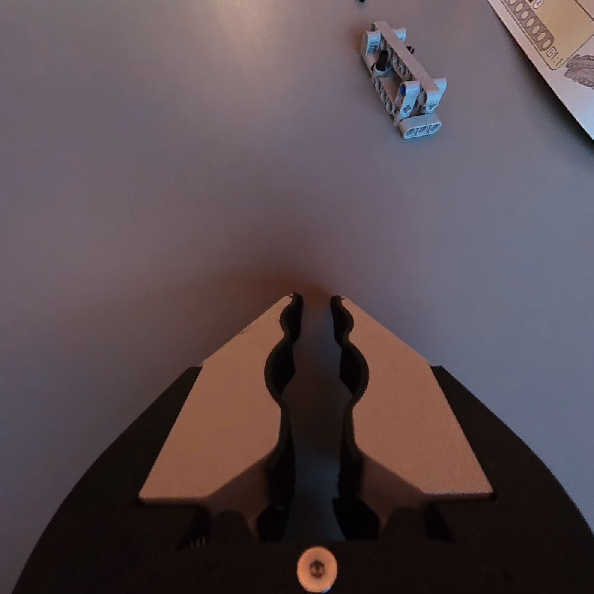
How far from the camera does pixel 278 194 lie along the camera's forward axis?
7.02 inches

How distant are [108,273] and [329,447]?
118mm

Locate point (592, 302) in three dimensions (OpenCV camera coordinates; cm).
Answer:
(15.4, 0.3, 16.8)

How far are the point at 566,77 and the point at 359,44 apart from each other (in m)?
0.124

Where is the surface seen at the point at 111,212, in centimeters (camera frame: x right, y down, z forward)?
(-8.2, -3.7, 16.7)

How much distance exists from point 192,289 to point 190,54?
13.9 centimetres

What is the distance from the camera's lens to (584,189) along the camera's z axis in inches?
7.71

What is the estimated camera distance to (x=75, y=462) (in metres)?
0.127

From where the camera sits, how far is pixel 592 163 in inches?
8.03

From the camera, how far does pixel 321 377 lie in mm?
144

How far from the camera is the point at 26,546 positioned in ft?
0.379

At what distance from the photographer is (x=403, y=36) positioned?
21.4 centimetres

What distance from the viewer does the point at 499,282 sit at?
16.9 cm

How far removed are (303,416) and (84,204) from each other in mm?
136

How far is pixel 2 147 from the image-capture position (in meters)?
0.175

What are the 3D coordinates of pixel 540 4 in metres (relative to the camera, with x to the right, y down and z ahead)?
(0.155, -0.182, 0.224)

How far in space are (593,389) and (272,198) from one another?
0.591 feet
